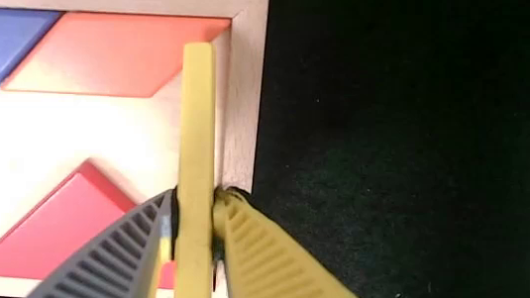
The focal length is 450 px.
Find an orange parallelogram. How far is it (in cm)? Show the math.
Position in the image: (113, 52)
Endpoints: (113, 95), (117, 13)
Apparent span = √((117 − 113)² + (95 − 13)²) = 82 px
Physical span ≈ 2.6 cm
Depth = focal length × physical span ÷ apparent span = 450 × 2.6 ÷ 82 = 14.3 cm
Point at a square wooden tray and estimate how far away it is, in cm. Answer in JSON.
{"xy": [244, 52], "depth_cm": 13.5}
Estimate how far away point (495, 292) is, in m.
0.168
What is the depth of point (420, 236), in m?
0.160
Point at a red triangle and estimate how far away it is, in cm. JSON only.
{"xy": [59, 232], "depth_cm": 16.7}
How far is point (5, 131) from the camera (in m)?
0.155
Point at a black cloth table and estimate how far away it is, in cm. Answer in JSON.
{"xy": [395, 102], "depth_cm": 14.1}
